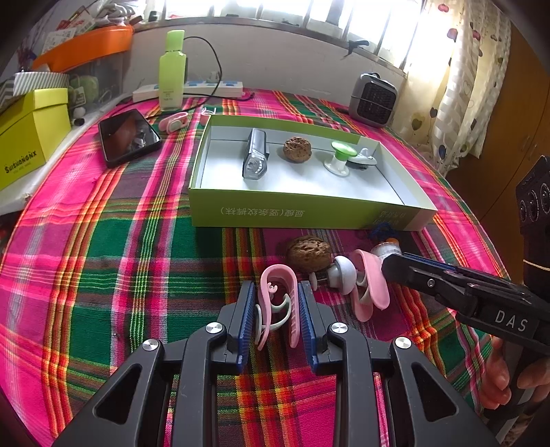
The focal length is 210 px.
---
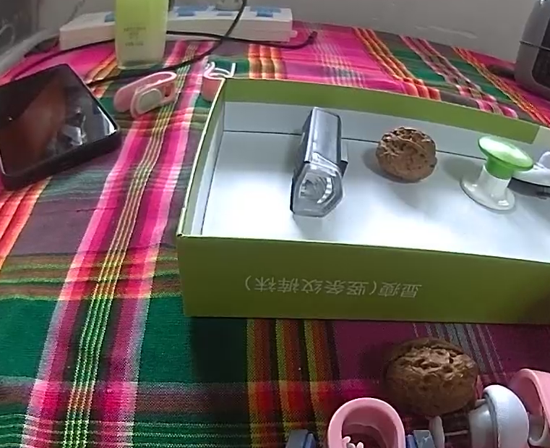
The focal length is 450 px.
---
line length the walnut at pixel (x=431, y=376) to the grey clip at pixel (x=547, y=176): 7.1 in
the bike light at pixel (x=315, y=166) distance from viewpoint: 7.4 in
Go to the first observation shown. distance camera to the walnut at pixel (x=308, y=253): 5.2 in
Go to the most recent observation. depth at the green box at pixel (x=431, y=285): 5.7 in
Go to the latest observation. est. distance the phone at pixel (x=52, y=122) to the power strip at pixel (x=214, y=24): 9.3 in
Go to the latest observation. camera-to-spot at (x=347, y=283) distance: 5.7 in
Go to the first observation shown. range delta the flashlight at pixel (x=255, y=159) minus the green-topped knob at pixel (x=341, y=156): -1.8 in
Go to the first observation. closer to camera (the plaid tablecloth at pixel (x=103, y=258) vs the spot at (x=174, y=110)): the plaid tablecloth at pixel (x=103, y=258)
